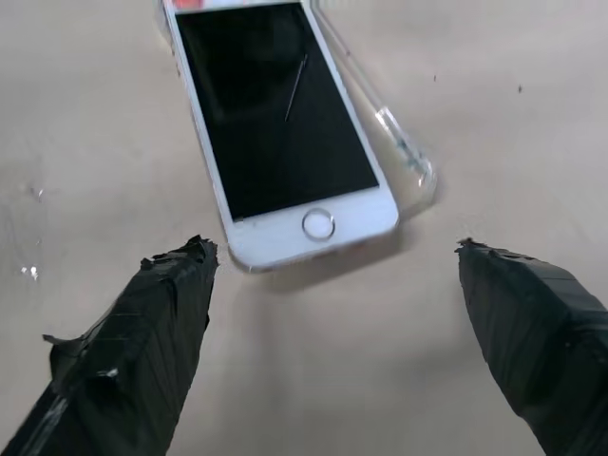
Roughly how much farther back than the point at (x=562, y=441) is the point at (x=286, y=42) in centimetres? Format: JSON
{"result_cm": 8.5}

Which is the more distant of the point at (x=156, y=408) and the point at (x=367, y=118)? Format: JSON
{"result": "point at (x=367, y=118)"}

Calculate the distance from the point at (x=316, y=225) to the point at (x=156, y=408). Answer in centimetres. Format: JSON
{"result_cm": 7.4}

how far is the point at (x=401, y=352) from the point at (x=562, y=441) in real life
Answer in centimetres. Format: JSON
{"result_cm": 6.0}

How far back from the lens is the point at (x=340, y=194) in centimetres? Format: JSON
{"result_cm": 12.8}

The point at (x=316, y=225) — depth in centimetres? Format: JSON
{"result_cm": 12.4}

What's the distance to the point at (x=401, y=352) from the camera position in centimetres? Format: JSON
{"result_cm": 12.2}

